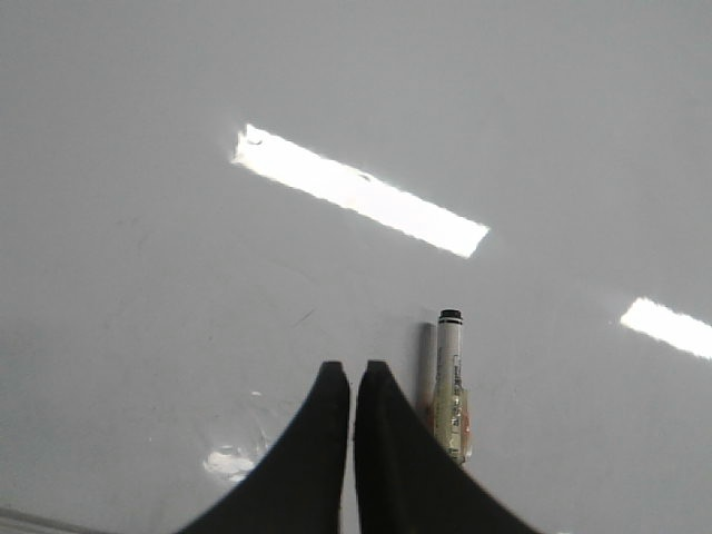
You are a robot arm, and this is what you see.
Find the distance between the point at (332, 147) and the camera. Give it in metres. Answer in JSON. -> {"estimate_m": 0.344}
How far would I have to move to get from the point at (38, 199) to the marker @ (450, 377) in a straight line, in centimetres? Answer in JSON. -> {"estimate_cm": 23.9}
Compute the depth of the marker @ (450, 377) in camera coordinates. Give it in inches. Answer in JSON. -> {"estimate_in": 12.9}
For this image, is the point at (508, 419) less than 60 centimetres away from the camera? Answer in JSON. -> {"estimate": true}
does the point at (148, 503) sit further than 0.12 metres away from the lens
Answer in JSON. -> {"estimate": true}
